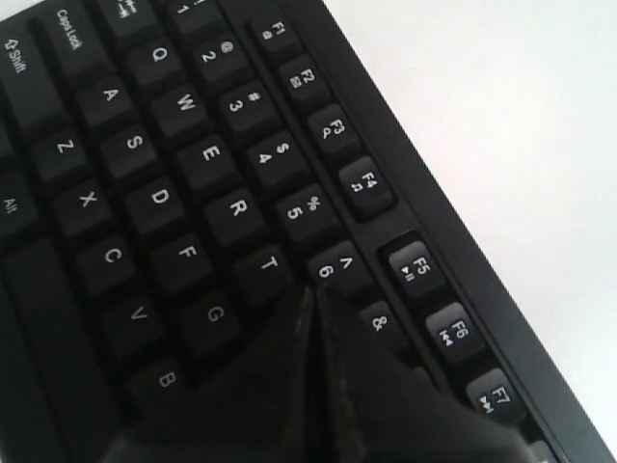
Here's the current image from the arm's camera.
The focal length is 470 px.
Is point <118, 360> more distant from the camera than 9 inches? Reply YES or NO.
NO
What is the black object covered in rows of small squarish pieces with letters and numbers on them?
It is a computer keyboard.
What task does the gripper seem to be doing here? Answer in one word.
Typing
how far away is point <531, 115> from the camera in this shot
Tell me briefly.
Depth: 6.4 inches.
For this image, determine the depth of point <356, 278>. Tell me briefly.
That's 5.2 inches.
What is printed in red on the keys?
The print is white, not red.
